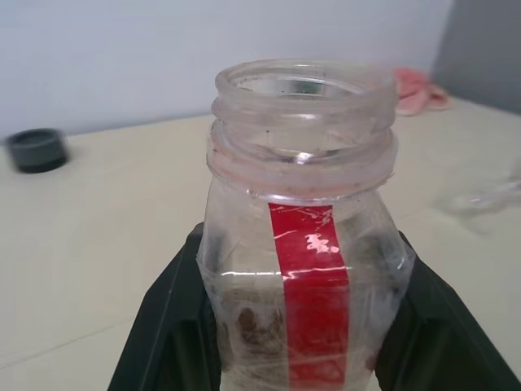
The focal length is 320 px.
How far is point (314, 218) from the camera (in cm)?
6.6
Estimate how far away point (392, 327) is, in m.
0.065
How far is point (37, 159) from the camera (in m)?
0.388
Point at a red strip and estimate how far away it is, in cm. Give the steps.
Position in the image: (313, 270)
Endpoints: (285, 299), (348, 291)
Apparent size = sqrt((348 - 285)^2 + (299 - 291)^2) = 64 px
True size ≈ 1.1 cm
Distance from the camera = focal length * true size / apparent size = 320 * 1.1 / 64 = 5.5 cm
